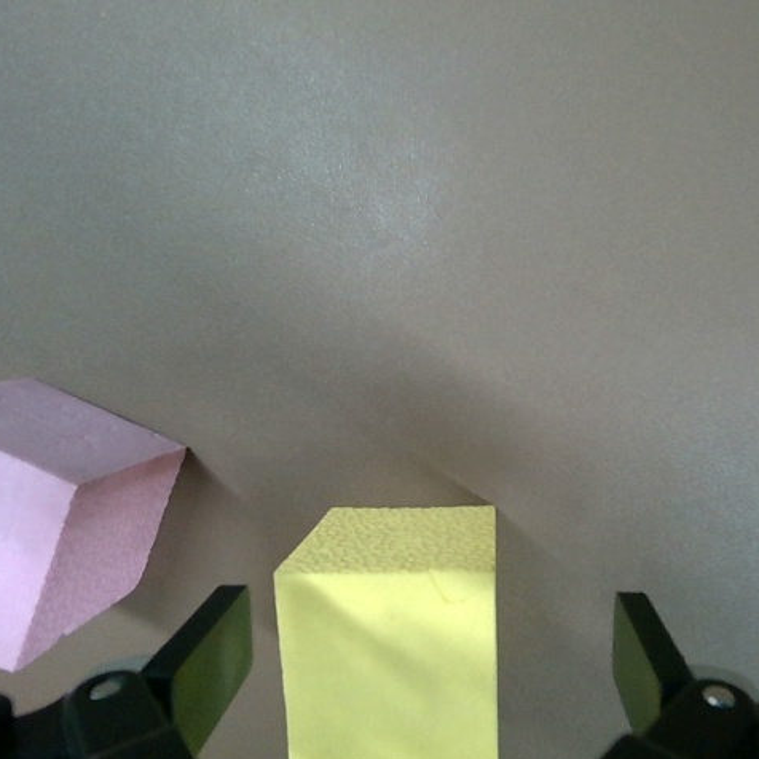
A curtain drawn across the picture starting from the right side would cover which first, the pink block near <64, 485> or the yellow cube near <388, 589>? Format: JSON
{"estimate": "the yellow cube"}
If a push sent the yellow cube near <388, 589> sliding away from the pink block near <64, 485>, which direction would it head from the camera's viewpoint, right or left? Format: JSON
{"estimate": "right"}
